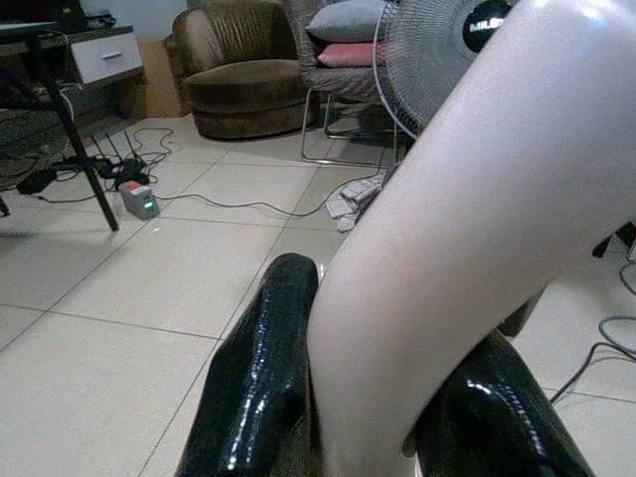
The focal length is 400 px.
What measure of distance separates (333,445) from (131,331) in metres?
1.022

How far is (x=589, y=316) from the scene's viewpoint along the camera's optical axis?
891mm

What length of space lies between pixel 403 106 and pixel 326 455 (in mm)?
777

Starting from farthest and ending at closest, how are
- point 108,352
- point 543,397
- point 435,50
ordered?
point 108,352
point 435,50
point 543,397

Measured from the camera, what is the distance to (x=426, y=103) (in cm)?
75.7

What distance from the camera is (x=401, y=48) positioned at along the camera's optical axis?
0.758 m

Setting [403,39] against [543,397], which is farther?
[403,39]

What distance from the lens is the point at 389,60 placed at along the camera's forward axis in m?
0.768

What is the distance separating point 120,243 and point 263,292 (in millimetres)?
1366

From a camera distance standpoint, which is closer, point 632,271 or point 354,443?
point 354,443

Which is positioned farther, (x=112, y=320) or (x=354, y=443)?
(x=112, y=320)

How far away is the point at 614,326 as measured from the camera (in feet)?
2.844

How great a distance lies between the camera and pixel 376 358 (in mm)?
58

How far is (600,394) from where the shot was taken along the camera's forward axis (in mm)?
755

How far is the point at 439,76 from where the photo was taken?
737 millimetres

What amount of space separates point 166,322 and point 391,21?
0.832 meters

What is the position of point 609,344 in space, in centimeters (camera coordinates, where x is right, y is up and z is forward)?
(60.6, -22.7, 83.4)

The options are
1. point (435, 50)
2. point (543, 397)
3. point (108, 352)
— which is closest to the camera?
point (543, 397)

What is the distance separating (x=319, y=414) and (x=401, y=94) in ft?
2.566

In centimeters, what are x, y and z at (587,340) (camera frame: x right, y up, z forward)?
(56.8, -22.2, 84.3)

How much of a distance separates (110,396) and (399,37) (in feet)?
3.020

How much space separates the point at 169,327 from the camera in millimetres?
966

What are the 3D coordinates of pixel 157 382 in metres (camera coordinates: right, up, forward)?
(-0.341, -0.312, 0.849)
